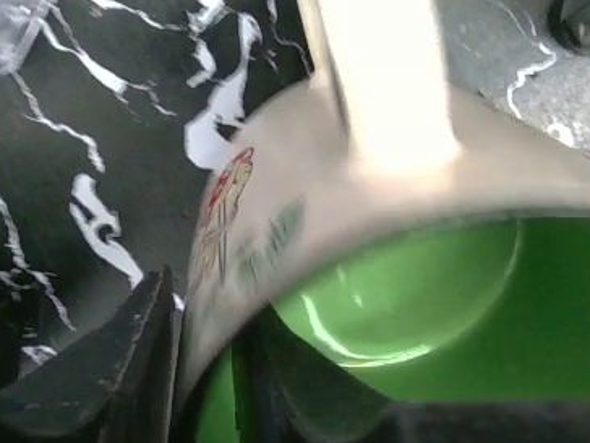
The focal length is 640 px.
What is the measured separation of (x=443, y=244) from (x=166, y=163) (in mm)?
89

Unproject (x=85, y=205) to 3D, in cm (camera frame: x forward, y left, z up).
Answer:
(20.7, 7.1, 0.5)

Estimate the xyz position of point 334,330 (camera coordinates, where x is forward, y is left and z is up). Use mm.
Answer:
(178, -10, -30)

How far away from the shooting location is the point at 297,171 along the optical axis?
0.361 ft

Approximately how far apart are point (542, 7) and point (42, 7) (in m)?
0.148

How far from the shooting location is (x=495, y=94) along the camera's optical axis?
199mm

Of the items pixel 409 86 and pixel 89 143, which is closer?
pixel 409 86

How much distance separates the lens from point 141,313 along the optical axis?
0.109 metres

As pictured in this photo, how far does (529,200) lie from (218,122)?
12.9 cm

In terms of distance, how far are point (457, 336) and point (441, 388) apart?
1.6 cm

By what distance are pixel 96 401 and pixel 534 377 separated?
4.61 inches

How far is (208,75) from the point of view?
0.194 meters

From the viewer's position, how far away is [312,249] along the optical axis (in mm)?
89

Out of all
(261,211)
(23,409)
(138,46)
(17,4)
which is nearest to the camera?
(23,409)

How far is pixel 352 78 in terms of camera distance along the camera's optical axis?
0.286ft

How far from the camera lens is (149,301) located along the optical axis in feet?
0.384

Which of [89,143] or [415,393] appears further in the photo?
[89,143]

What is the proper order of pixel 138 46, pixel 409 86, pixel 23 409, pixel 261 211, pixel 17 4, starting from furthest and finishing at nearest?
pixel 138 46, pixel 17 4, pixel 261 211, pixel 409 86, pixel 23 409

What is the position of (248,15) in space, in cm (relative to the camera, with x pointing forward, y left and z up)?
(18.9, 1.4, 6.2)

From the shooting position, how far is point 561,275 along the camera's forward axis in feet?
0.512

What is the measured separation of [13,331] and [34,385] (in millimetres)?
149

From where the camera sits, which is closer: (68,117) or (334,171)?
(334,171)

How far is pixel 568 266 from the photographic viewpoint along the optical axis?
154 mm
